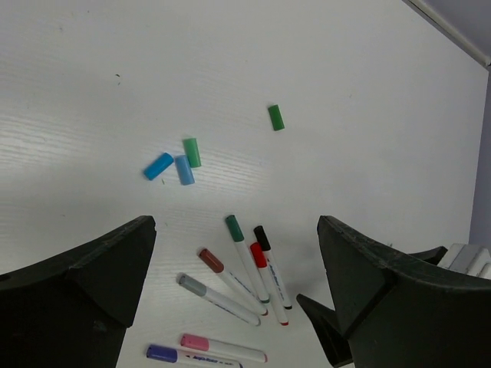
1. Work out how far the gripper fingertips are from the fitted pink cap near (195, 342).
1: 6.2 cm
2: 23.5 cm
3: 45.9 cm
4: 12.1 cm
2
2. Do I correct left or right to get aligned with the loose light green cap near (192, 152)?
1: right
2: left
2
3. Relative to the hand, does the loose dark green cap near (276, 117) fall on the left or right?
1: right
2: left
1
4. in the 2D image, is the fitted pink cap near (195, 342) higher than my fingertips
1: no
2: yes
1
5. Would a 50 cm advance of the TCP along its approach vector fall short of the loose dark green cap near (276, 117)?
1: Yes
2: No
2
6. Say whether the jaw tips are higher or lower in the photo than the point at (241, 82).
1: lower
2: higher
1
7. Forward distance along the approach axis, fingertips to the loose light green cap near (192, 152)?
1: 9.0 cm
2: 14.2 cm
2
